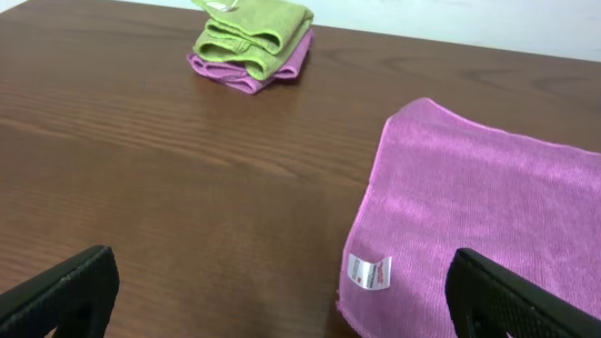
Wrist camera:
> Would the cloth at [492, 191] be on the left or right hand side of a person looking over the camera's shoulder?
Right.
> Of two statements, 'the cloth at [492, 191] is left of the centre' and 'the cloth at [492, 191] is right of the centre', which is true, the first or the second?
The second.
